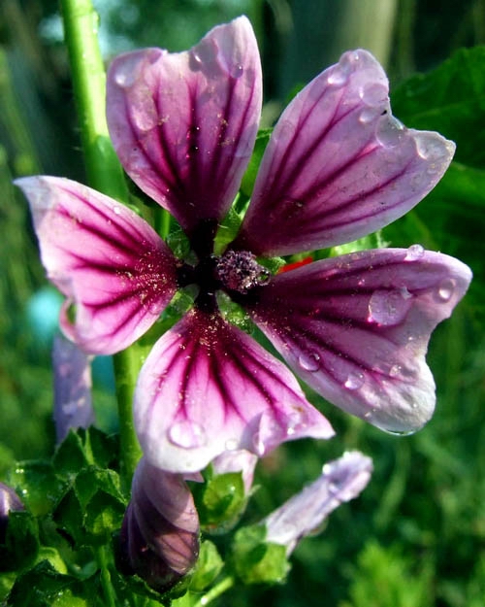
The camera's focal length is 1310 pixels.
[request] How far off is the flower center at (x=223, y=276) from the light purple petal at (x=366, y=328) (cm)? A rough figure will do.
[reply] 2
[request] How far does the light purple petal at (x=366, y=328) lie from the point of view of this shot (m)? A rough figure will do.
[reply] 0.13
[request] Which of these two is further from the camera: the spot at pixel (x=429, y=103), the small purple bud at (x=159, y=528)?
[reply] spot at pixel (x=429, y=103)
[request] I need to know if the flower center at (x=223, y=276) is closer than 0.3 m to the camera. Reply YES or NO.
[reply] YES
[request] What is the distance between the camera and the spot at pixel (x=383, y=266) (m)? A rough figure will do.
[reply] 0.13
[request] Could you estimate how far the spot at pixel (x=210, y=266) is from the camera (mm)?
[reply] 145
